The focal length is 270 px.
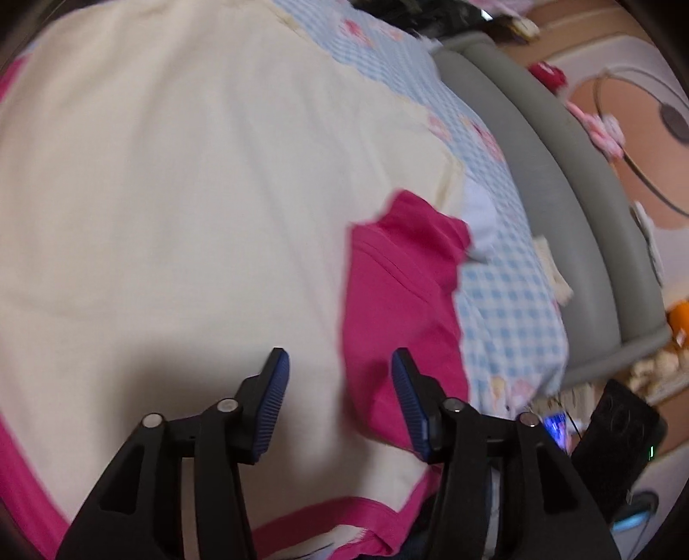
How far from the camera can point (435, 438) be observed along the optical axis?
66 mm

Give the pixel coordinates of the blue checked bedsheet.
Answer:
(512, 310)

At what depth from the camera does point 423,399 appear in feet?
0.267

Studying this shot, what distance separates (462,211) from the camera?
330mm

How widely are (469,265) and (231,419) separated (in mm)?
368

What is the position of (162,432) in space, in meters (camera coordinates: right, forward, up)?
(-0.051, 0.055, -0.043)

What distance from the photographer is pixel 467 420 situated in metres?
0.066

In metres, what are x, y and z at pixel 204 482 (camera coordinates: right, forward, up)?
(-0.032, 0.043, -0.046)

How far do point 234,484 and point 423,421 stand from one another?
58 mm

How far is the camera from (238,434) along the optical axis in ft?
0.203

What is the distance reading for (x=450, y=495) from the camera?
0.138 feet

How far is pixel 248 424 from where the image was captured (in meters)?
0.066

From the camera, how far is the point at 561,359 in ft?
1.018
